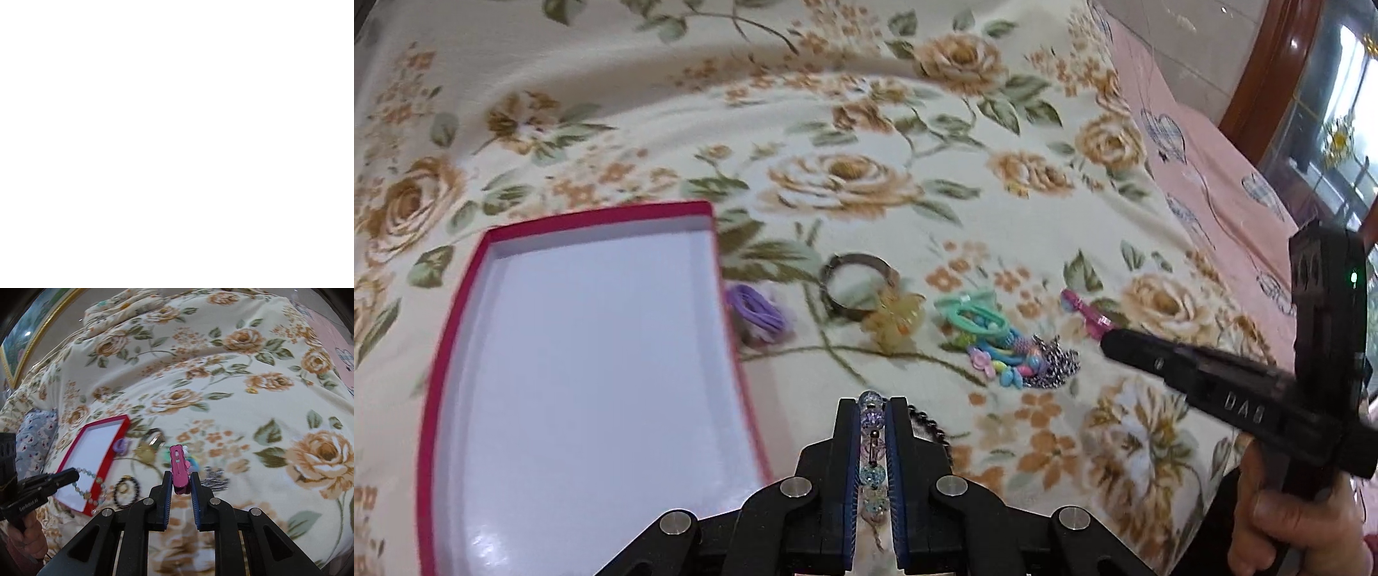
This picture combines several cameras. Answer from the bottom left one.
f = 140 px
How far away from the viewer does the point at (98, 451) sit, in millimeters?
Around 330 mm.
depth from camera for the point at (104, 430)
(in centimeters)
Around 39.1 cm.
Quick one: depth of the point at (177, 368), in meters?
About 0.487 m.
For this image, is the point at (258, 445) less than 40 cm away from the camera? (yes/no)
yes
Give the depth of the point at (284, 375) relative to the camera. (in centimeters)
It's 29.5 cm away.
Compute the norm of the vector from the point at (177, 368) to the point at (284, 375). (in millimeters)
They're about 398 mm apart.
